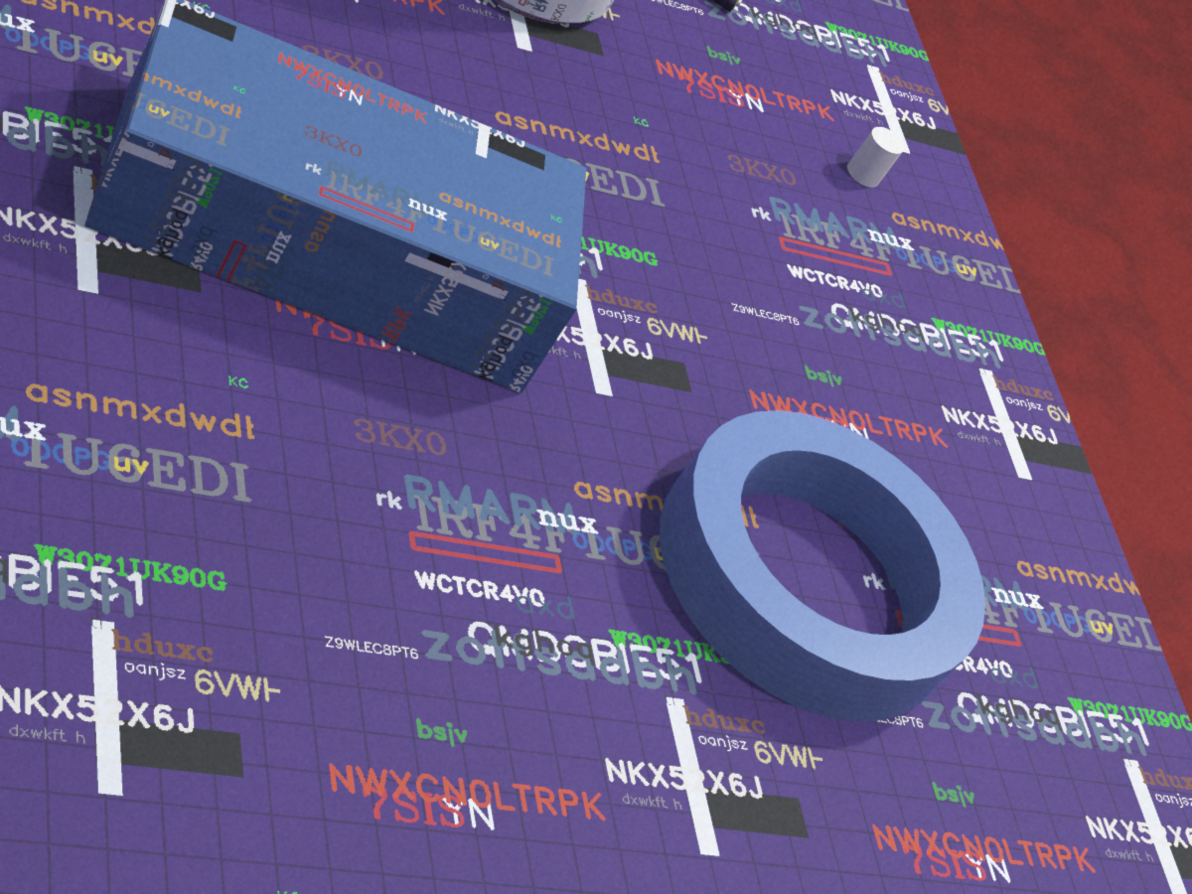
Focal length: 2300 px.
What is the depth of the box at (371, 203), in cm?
73.1
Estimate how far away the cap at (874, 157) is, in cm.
95.8
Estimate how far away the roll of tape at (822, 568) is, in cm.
74.4
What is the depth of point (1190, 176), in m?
2.557
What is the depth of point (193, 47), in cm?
73.9
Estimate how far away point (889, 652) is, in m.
0.734
